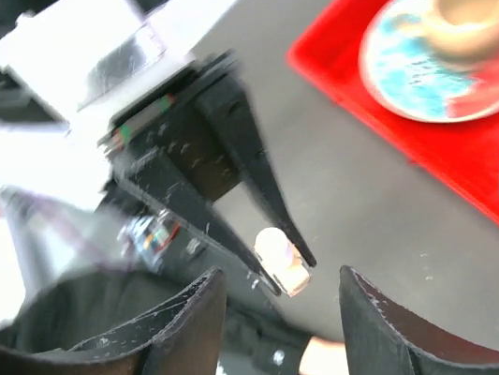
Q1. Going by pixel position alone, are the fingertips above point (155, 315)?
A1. Yes.

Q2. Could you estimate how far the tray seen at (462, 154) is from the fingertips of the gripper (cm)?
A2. Roughly 39.5 centimetres.

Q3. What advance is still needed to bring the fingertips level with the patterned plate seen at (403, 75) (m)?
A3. Approx. 0.390 metres.

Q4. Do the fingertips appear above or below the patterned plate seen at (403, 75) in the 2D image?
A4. In the 2D image, the fingertips are below the patterned plate seen at (403, 75).

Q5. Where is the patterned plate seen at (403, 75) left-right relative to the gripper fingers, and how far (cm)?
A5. Probably 15.5 centimetres to the right.

